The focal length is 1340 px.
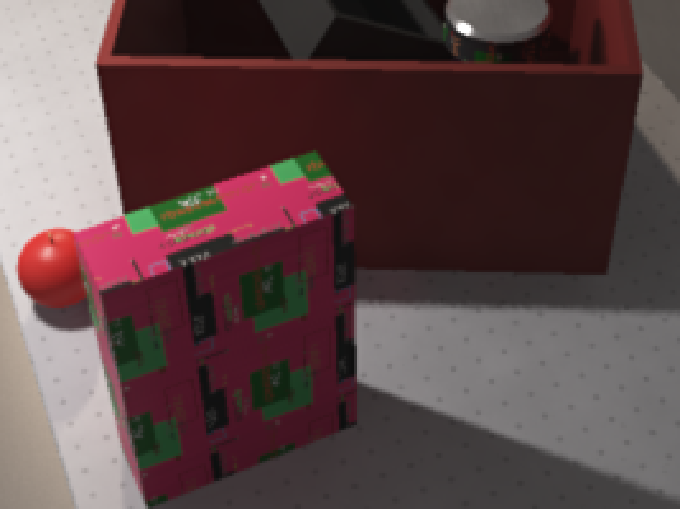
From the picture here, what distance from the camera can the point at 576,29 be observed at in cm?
126.1

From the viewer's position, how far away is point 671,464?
39.38 inches

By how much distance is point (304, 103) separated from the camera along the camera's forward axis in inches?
39.24

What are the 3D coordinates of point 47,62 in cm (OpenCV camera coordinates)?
(-29.2, -19.2, 132.3)

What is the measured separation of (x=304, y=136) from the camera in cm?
102.2

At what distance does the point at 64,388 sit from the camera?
1.055 metres

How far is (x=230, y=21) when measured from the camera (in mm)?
1308

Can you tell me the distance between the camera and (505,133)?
101.0 cm

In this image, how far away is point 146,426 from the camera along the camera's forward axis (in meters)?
0.913

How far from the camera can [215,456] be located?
0.974 meters

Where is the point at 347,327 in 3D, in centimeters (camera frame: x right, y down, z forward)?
(0.5, 5.0, 93.6)
